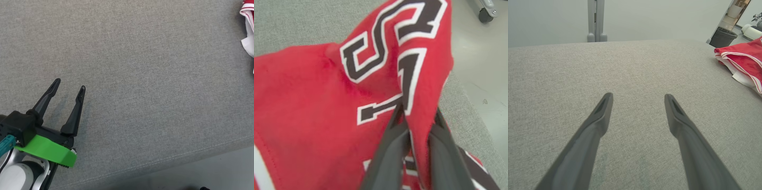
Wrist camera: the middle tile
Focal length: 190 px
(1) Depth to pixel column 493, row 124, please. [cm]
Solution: 58 cm
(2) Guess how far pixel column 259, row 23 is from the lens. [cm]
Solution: 24 cm
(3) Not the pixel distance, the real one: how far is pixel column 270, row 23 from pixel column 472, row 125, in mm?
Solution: 273 mm
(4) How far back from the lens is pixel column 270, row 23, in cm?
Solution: 24 cm
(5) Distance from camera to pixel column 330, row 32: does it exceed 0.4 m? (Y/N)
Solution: N
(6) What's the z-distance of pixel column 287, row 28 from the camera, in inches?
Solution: 10 in
